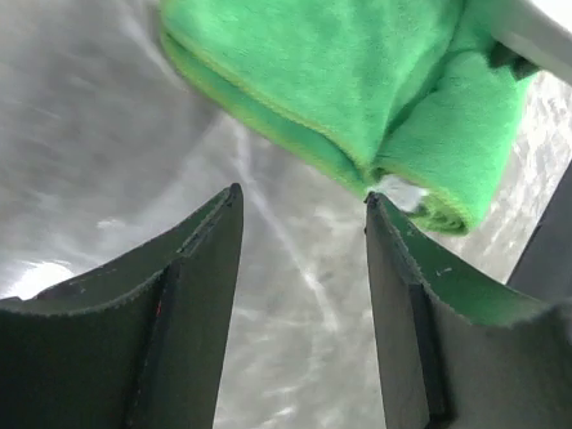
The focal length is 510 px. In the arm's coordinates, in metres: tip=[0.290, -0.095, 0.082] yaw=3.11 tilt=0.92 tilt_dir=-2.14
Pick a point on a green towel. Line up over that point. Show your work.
Green towel: pixel (335, 4)
Spot straight below the gripper: (210, 165)
Gap right in the image ~ 0.062 m
Gap up in the image ~ 0.071 m
Image right, in the arm's axes = (cos(yaw), sin(yaw)) = (cos(3.11), sin(3.11)) = (-1.000, 0.032)
Image up, in the arm's axes = (-sin(yaw), cos(yaw)) = (-0.032, -1.000)
Move = gap right * image right + gap up * image up = 0.062 * (-1.000, 0.032) + 0.071 * (-0.032, -1.000) = (-0.064, -0.069) m
Target = tip + move = (0.290, -0.095) + (-0.064, -0.069) = (0.226, -0.164) m
Length of the move = sqrt((-0.064)**2 + (-0.069)**2) = 0.094 m
Lined up already (within 0.02 m)? 0.094 >= 0.02, so no
